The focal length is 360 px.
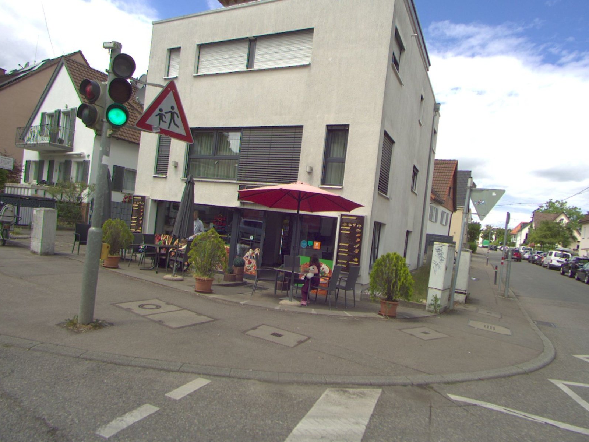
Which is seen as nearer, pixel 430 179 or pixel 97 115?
pixel 97 115

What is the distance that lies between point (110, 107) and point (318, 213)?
6469mm

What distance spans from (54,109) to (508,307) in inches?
981

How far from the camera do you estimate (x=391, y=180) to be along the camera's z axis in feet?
36.1

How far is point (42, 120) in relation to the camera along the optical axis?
2266 centimetres

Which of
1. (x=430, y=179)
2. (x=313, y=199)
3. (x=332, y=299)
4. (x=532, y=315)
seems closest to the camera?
(x=313, y=199)

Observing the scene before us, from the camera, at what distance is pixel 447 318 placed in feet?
24.4

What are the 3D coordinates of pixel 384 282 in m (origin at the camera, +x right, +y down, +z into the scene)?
(1.69, 1.10, 6.70)

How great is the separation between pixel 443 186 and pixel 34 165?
101 ft

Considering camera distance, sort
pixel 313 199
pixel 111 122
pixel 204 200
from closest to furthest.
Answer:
pixel 111 122 < pixel 313 199 < pixel 204 200

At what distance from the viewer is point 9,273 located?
720 cm

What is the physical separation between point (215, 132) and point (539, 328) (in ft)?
34.7

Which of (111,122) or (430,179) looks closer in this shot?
(111,122)

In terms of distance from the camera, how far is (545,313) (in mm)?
10267

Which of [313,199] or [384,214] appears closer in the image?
[313,199]

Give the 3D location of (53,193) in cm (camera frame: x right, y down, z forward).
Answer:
(-1052, -117, 1640)

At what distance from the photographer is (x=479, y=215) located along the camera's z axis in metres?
8.41

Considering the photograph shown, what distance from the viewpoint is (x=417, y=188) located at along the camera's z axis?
15259mm

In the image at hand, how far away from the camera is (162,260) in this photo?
37.2ft

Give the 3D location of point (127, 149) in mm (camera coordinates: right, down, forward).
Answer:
(-9214, -3790, 20639)

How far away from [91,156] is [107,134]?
55.7 feet

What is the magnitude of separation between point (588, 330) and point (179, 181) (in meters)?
12.4

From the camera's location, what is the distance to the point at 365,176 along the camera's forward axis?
9.54m
